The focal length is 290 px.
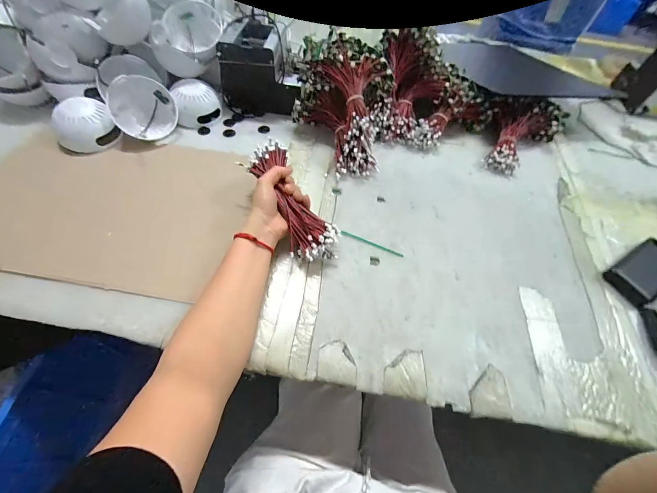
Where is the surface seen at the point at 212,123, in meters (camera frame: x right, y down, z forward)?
(-0.248, -0.262, 0.629)

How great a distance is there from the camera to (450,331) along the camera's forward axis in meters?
0.440

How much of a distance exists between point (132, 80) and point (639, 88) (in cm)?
123.4

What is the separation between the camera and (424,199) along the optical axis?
23.10 inches

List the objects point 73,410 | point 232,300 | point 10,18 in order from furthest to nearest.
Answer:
point 73,410 > point 10,18 > point 232,300

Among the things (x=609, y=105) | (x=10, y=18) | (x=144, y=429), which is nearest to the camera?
(x=144, y=429)

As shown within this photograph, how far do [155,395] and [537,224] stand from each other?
2.209ft

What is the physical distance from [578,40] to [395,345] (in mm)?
1755

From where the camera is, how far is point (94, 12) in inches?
20.27

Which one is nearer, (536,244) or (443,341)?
(443,341)

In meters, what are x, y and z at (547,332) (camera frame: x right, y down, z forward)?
(0.340, 0.135, 0.459)

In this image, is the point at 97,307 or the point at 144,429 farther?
the point at 97,307

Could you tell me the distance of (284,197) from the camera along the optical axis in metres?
0.457

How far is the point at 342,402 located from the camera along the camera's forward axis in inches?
23.18

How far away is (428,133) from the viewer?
632 millimetres

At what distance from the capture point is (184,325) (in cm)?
35.9

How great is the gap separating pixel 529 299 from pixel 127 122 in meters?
0.785

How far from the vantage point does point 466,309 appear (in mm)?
460

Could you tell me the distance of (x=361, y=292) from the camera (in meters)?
0.464

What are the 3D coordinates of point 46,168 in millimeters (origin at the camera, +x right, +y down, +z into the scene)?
(-483, -133, 504)

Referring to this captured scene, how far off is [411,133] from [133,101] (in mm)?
554

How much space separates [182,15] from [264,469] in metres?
0.851

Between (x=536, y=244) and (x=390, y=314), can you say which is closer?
(x=390, y=314)
